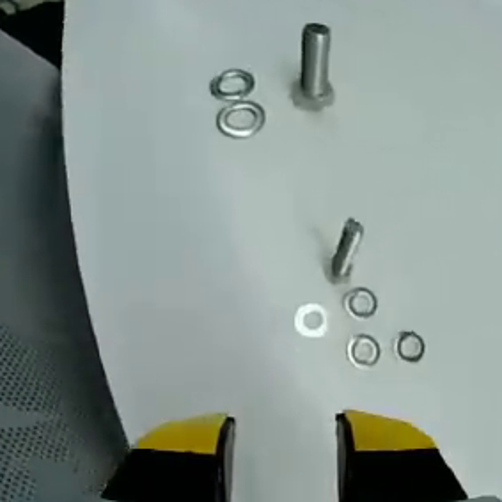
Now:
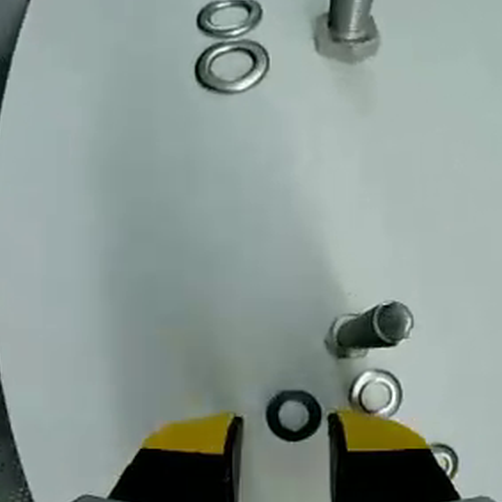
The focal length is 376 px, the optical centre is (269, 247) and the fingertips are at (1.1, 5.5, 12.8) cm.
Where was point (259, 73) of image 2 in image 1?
[258, 123]
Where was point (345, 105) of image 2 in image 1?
[319, 141]
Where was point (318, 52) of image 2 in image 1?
[295, 106]
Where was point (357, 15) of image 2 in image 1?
[319, 81]
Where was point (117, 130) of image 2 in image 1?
[166, 167]
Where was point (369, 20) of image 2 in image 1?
[327, 83]
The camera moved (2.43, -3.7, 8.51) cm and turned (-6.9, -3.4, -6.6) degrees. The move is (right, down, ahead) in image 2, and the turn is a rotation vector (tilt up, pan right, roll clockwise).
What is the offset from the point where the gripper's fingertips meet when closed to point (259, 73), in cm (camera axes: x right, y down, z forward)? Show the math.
In image 1: (258, 123)
Lens distortion: large, but it has little effect on this depth
Without the rotation = (258, 123) rotated by (6.9, 3.4, 6.6) degrees = (298, 71)
Parallax in x = 298 - 259 = 39 px
Pixels from centre = 298 - 269 = 29 px
Depth = (focal length · move right - pixels from centre · move ahead) / parallax = (376 · 2.43 - 29 · 8.51) / 39 = (913.68 - 246.79) / 39 = 666.89 / 39 = 17.1 cm
Right of the camera ≈ -0.5 cm
Down from the camera ≈ -8.6 cm
From the fingertips = (right, down, depth) - fingertips = (-0.5, -8.6, 17.1) - (1.1, 5.5, 12.8) = (-1.6, -14.1, 4.3) cm
Between the fingers? no
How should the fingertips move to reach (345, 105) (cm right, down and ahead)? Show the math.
In image 1: (319, 141)
Lens distortion: too large to triangulate
Estimated depth ≈ 15.6 cm
Right of the camera ≈ 3.3 cm
Down from the camera ≈ -6.3 cm
From the fingertips = (right, down, depth) - fingertips = (3.3, -6.3, 15.6) - (1.1, 5.5, 12.8) = (2.2, -11.8, 2.8) cm
Between the fingers? no
